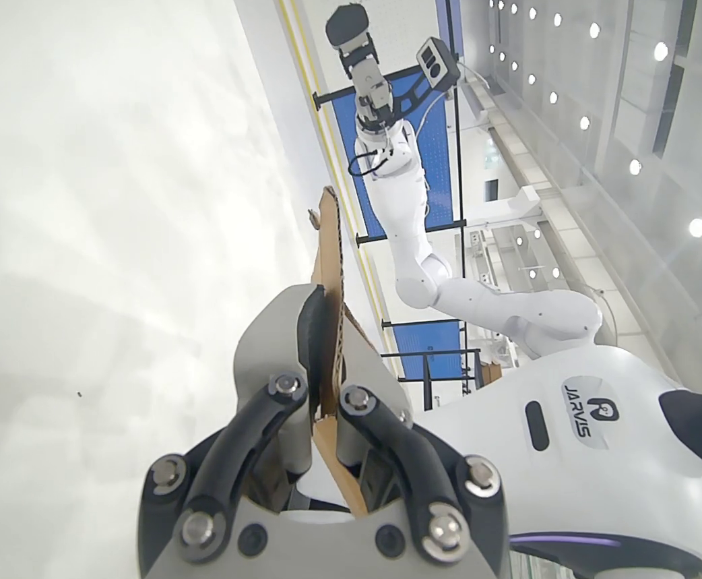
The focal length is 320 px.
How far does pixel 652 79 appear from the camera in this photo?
12.298 ft

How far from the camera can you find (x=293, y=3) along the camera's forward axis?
2.52 meters

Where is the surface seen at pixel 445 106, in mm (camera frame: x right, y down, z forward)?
(791, -1527, 2828)

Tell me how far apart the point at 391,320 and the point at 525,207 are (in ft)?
10.89

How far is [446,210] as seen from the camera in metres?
3.29

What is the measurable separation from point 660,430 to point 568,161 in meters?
6.27

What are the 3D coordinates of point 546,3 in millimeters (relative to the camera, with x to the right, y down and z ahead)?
(2969, -4335, 5003)

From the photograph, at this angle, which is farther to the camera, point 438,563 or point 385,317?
point 385,317

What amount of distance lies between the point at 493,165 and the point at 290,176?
6.46 metres

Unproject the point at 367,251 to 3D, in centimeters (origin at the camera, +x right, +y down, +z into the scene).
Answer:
(19.5, -46.0, 398.6)

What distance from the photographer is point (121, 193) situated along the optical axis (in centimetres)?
29.6

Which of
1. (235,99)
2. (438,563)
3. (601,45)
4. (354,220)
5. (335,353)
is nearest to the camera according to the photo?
(438,563)

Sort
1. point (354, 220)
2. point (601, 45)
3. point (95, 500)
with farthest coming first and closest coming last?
1. point (601, 45)
2. point (354, 220)
3. point (95, 500)

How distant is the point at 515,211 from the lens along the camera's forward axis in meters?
5.80

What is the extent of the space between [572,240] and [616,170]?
3.564 ft

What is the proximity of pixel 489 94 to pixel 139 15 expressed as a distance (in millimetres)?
7446

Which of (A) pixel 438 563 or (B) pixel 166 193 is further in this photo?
(B) pixel 166 193

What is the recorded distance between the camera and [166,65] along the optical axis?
1.229 ft

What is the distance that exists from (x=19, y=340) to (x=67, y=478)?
0.364 ft

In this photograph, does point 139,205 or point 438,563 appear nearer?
point 438,563

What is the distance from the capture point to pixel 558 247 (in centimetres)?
544.2

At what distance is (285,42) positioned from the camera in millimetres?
2484

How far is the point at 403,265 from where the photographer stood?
694 millimetres
